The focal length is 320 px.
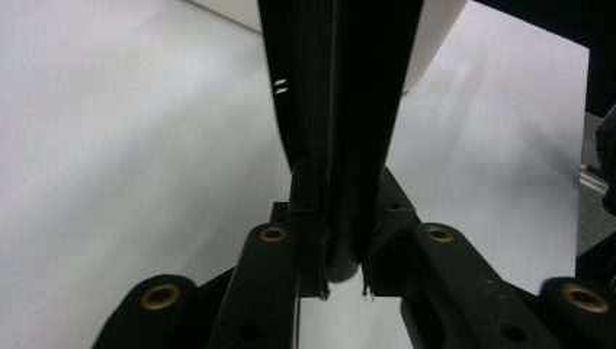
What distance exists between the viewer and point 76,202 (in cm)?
18.2

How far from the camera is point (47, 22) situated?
0.870 ft

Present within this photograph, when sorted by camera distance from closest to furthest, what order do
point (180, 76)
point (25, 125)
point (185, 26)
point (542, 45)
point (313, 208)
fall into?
point (313, 208) < point (25, 125) < point (180, 76) < point (185, 26) < point (542, 45)

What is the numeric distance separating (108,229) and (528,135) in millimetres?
320

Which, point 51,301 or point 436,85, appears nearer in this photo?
point 51,301

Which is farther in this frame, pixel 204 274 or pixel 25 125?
pixel 25 125

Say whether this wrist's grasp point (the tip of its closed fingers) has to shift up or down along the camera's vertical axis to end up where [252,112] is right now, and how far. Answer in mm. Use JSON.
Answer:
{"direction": "up", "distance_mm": 53}

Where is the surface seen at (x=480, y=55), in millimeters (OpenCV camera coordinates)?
(179, -122, 323)

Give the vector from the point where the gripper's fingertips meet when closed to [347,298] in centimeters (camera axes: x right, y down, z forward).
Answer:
(1.2, 6.2, 6.0)

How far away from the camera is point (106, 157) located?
0.201 m

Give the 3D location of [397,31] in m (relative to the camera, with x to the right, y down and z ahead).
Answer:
(0.014, -0.022, 0.047)

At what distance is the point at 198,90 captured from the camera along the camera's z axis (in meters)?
0.244

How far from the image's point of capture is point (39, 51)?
0.246 meters

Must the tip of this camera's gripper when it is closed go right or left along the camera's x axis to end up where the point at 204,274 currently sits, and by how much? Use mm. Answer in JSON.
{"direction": "left", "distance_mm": 66}

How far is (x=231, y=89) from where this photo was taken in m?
0.249

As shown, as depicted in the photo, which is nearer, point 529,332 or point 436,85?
point 529,332

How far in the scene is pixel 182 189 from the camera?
0.196 metres

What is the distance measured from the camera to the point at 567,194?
237mm

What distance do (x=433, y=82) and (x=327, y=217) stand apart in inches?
10.09

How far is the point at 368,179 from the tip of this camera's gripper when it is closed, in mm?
45

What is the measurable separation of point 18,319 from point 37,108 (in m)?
0.141

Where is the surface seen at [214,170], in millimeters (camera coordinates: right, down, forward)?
(-61, -2, 206)

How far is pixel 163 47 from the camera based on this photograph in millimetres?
267

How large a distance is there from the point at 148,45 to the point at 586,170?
376 millimetres

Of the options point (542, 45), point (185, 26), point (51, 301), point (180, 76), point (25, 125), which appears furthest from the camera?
point (542, 45)

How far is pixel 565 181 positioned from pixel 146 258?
11.87 inches

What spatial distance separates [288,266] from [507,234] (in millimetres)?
202
